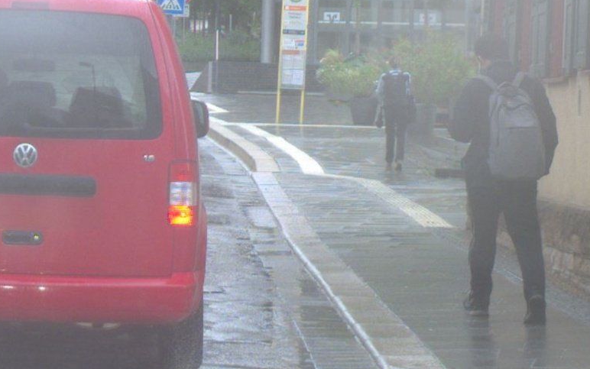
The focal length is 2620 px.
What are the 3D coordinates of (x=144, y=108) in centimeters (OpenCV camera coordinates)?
(-67, -33, 1157)

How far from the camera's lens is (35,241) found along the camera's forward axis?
38.2ft

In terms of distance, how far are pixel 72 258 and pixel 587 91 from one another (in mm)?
7661

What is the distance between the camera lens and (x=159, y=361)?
11.9 meters

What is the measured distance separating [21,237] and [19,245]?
0.03 m

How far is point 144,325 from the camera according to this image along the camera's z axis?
11.6 meters

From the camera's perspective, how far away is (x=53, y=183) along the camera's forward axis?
38.0 ft

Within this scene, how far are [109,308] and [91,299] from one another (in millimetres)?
88

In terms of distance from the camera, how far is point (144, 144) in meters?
11.6

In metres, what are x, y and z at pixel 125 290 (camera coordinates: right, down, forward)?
(-0.75, 0.47, 11.59)

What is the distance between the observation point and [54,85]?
11648 mm

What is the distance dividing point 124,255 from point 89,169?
41cm

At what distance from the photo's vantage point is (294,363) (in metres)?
13.5

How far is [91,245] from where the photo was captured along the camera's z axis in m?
11.6

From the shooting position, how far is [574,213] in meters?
18.8

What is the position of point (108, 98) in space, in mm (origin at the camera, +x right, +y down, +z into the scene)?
(-829, -376, 11623)
